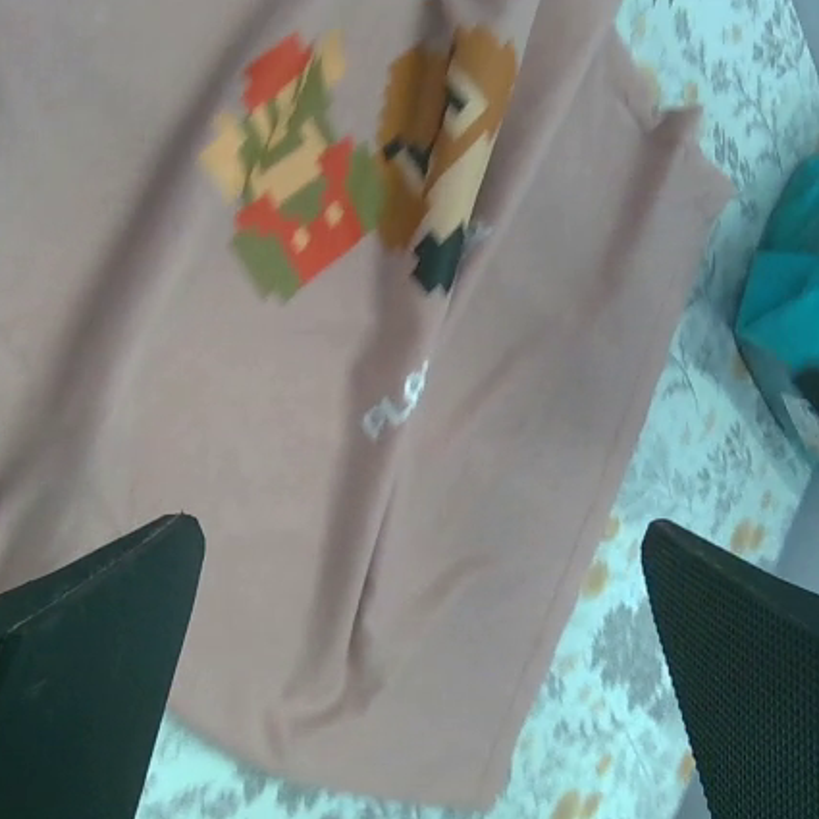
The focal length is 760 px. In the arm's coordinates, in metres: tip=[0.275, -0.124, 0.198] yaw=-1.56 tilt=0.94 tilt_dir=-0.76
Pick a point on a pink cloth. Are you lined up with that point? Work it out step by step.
Pink cloth: pixel (149, 272)
Spot straight below the gripper: (75, 397)
Error right in the image ≈ 0.031 m
Error up in the image ≈ 0.045 m
Image right, in the arm's axes = (cos(yaw), sin(yaw)) = (cos(-1.56), sin(-1.56)) = (0.011, -1.000)
Image up, in the arm's axes = (-sin(yaw), cos(yaw)) = (1.000, 0.011)
Move = error right × image right + error up × image up = 0.031 × (0.011, -1.000) + 0.045 × (1.000, 0.011) = (0.045, -0.031) m
New position = tip + move = (0.275, -0.124) + (0.045, -0.031) = (0.320, -0.155) m
Distance to move = √(0.045² + (-0.031)²) = 0.055 m
Lined up (within 0.02 m)? 0.055 ≥ 0.02, so no
